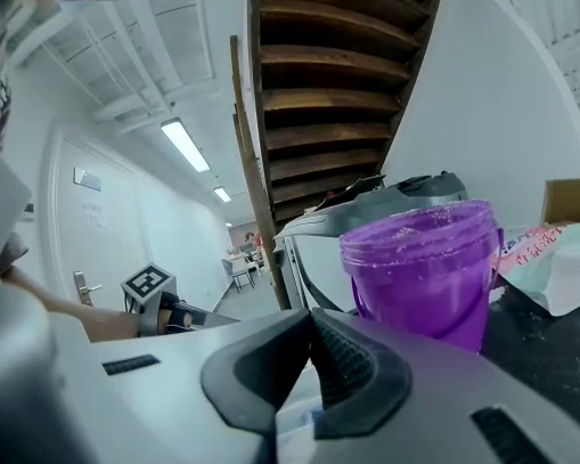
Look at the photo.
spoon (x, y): no spoon in view
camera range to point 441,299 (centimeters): 9.5
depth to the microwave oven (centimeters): not found
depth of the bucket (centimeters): 9.6
